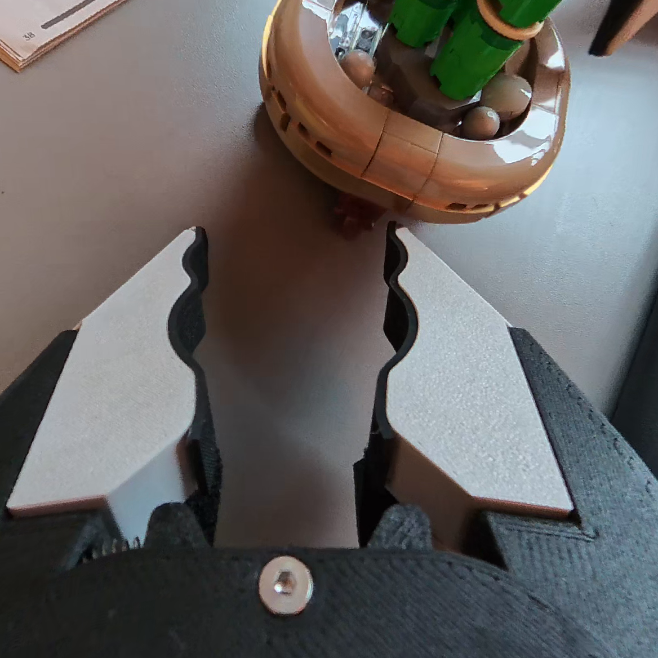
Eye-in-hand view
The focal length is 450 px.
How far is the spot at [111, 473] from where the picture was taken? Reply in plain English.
Relative to the camera, the spot at [111, 473] sits at a depth of 6.7cm.
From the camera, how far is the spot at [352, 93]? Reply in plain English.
Along the camera's viewing axis, the spot at [352, 93] is 11.5cm out.
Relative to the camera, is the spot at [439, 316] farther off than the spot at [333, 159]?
No.
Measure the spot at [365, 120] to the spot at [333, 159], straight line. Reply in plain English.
The spot at [365, 120] and the spot at [333, 159] sit about 1.4cm from each other.
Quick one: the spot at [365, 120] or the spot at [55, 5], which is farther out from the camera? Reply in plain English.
Comparing the spot at [365, 120] and the spot at [55, 5], the more distant object is the spot at [55, 5].
